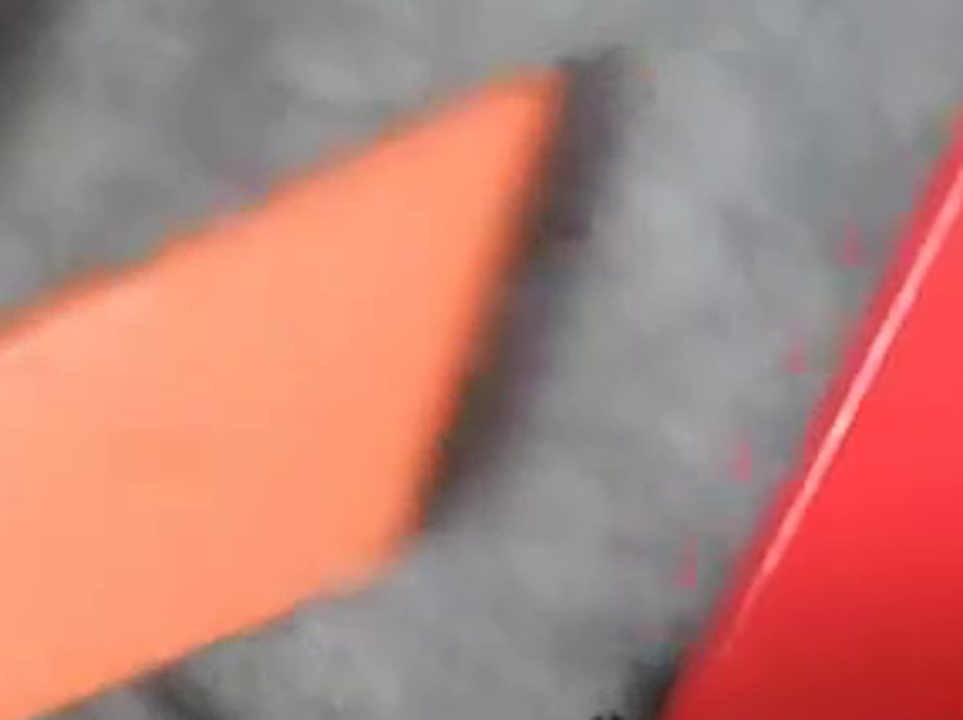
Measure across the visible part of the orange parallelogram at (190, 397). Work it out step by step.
Physical size: about 2.7 cm
Edge pixels: (128, 266), (292, 609)
Apparent size = sqrt((292 - 128)^2 + (609 - 266)^2) = 380 px
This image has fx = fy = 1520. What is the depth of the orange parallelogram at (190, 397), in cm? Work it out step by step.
Depth = focal length * physical size / apparent size = 1520 * 2.7 / 380 = 10.8 cm
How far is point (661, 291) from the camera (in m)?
0.110
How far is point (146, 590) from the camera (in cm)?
11.3
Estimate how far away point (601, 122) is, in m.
0.104
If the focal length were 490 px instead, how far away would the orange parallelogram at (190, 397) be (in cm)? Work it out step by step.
Depth = focal length * physical size / apparent size = 490 * 2.7 / 380 = 3.5 cm
